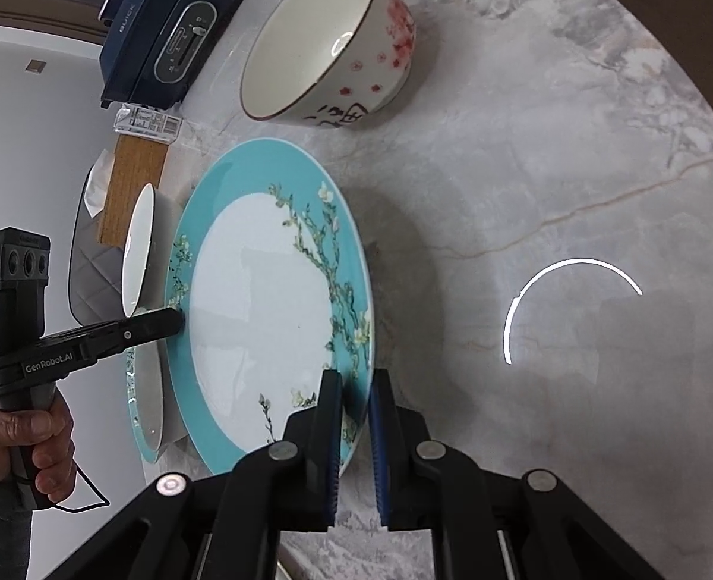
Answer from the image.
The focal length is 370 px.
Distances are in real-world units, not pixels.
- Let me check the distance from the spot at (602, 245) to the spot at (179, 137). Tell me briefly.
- Approximately 23.4 in.
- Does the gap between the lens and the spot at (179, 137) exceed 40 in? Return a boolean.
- false
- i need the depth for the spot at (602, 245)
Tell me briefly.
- 4.5 in or so.
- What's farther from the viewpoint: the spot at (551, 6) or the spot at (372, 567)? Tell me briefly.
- the spot at (372, 567)
